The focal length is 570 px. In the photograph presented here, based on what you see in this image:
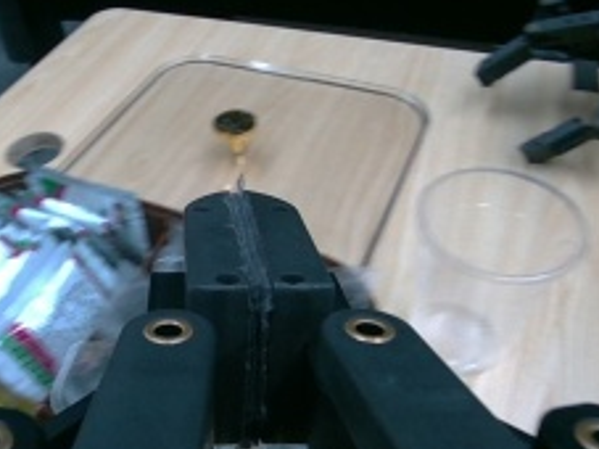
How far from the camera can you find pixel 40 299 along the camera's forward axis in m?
0.265

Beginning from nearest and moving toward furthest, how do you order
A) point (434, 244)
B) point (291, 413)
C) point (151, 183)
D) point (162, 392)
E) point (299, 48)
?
1. point (162, 392)
2. point (291, 413)
3. point (434, 244)
4. point (151, 183)
5. point (299, 48)

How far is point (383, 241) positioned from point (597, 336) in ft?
0.424

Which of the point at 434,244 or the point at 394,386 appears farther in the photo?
the point at 434,244

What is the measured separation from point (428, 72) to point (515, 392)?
31.2cm

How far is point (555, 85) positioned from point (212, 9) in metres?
1.051

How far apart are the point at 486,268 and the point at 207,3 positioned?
124.7 centimetres

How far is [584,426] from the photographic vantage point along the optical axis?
66mm

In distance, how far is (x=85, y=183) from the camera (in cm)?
32.0

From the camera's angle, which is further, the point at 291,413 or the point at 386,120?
the point at 386,120

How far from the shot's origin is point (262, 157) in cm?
45.3

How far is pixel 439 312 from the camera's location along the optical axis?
0.951 ft

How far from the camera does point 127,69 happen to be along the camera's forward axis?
1.792 ft

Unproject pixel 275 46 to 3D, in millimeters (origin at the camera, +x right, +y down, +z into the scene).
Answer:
(-26, -173, 573)

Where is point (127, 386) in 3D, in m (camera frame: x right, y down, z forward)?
(-0.020, 0.019, 0.064)

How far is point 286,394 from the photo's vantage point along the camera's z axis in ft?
0.303

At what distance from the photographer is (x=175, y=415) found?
0.060 m

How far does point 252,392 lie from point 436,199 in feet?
0.739

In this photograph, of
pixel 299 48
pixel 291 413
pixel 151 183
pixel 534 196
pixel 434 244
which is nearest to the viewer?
pixel 291 413

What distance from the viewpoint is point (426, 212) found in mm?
295

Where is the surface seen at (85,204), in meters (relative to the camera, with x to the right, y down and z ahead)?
(-0.128, -0.012, 0.329)

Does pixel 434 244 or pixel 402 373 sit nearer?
pixel 402 373

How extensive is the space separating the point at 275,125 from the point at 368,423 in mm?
430
